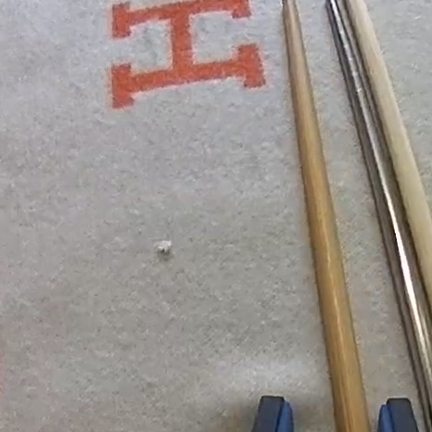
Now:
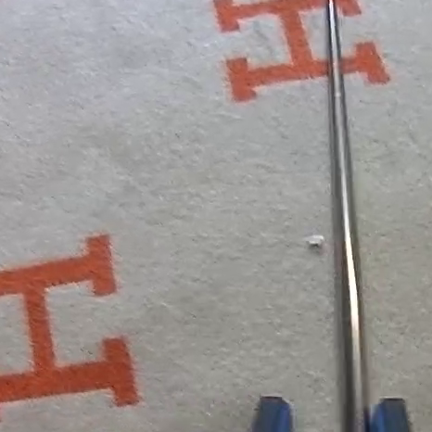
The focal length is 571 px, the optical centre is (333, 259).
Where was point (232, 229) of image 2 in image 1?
[90, 233]
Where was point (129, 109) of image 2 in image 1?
[20, 116]
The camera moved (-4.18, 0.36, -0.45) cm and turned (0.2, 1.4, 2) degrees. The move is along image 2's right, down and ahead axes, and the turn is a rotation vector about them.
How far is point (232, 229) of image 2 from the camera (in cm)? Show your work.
In image 1: (90, 233)
Lens distortion: too large to triangulate
Depth ~ 14.3 cm
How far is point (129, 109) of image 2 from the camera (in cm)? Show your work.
In image 1: (20, 116)
Lens distortion: too large to triangulate
Depth ~ 15.4 cm
